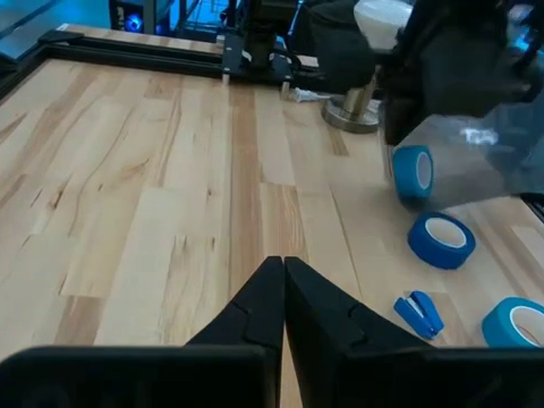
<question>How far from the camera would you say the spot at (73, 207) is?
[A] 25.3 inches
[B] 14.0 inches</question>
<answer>B</answer>
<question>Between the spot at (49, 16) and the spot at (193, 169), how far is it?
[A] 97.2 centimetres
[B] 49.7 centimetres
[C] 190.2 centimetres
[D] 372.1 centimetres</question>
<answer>D</answer>
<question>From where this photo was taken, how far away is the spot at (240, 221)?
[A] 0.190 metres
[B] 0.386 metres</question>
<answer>B</answer>
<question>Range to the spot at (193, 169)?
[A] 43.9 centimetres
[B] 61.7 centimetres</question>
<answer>A</answer>
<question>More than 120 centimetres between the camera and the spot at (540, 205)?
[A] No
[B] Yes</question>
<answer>A</answer>
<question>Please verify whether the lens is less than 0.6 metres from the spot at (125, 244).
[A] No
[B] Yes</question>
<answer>B</answer>
